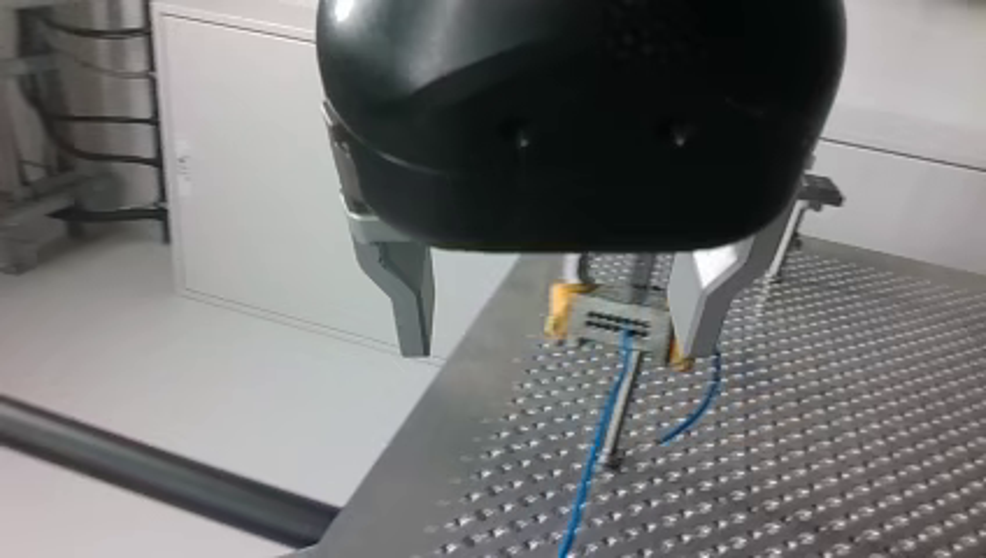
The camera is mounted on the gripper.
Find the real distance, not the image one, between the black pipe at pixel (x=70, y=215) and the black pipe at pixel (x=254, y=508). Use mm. 1869 millimeters.
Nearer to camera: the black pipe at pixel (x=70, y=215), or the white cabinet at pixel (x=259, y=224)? The white cabinet.
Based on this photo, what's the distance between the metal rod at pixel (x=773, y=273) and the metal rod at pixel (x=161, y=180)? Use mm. 1737 millimeters.
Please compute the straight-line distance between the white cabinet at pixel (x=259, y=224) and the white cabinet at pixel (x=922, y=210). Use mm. 1376 millimeters.
